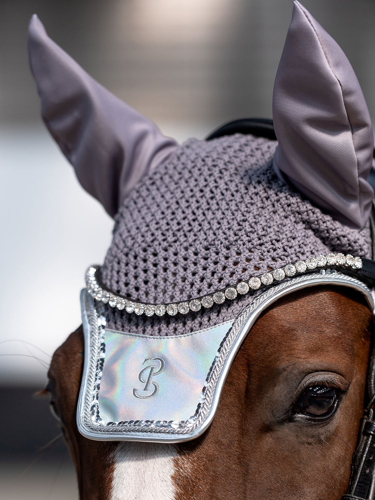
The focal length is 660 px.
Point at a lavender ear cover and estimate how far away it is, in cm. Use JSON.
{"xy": [93, 124], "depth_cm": 54.6}
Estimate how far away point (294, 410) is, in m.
0.43
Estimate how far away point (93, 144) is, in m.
0.56
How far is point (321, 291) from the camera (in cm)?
45.2
